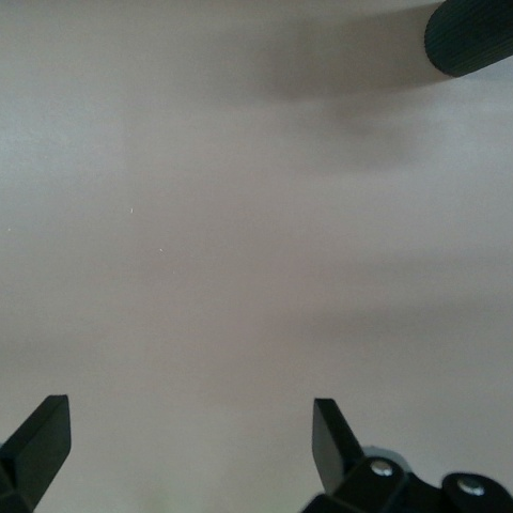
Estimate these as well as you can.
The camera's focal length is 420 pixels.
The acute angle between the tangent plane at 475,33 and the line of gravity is 5°.
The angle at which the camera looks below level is 79°.
